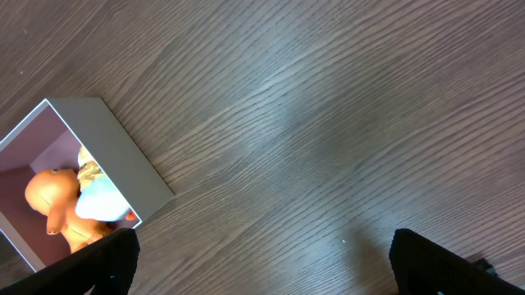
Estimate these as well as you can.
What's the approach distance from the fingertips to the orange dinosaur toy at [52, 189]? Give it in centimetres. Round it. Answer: 25
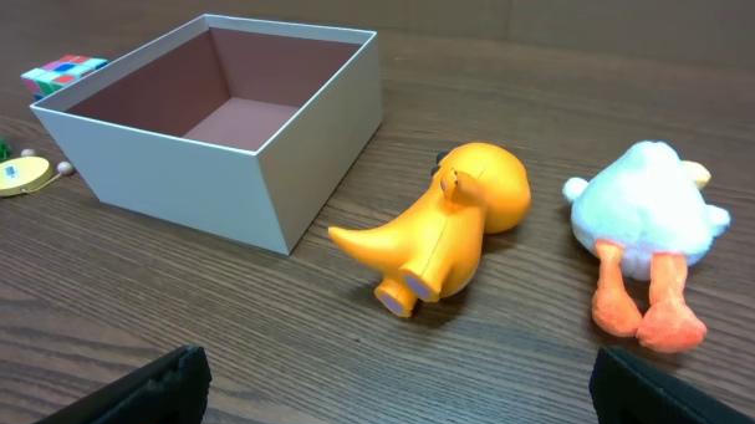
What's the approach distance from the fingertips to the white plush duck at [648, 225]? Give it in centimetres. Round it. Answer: 15
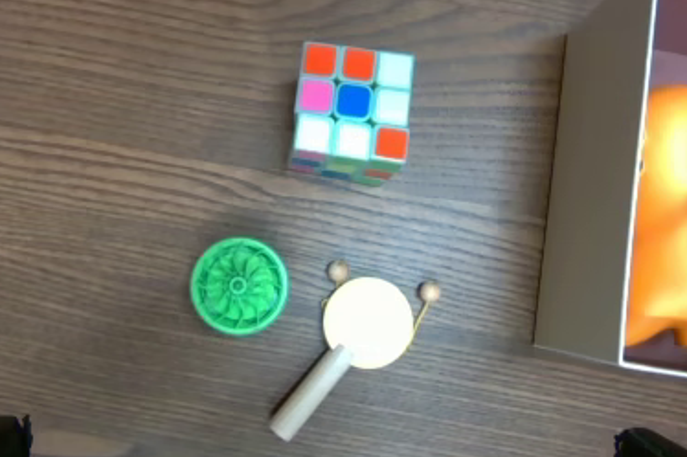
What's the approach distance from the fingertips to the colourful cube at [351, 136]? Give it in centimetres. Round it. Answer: 21
